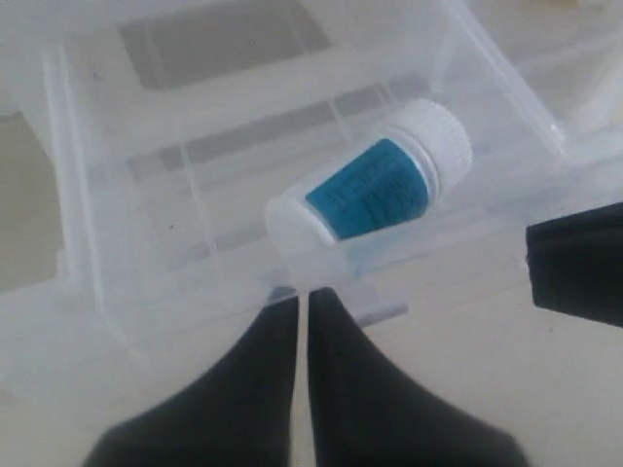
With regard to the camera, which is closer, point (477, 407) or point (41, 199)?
point (477, 407)

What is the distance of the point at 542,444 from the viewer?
28.4cm

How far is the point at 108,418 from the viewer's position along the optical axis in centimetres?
28.7

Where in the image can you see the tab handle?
(375, 309)

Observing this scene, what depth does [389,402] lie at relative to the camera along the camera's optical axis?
66mm

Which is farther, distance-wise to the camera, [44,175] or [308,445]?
[44,175]

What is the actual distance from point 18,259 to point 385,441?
14.42 inches

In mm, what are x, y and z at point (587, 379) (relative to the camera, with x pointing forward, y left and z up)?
(307, -176, -107)

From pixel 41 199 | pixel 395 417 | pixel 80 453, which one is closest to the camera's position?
pixel 395 417

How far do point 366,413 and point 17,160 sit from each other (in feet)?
1.407

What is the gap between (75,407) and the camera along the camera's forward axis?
0.291 metres

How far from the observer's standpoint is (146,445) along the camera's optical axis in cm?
5.1

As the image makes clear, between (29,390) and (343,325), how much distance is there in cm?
28.0

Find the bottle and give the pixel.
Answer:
[375,191]

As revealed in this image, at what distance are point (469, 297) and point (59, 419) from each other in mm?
273

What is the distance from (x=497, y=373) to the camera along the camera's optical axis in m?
0.309

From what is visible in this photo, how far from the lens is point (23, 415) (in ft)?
0.942

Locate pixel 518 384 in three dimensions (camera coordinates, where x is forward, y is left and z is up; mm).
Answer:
(305, -131, -109)

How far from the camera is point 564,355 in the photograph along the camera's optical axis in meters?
0.316
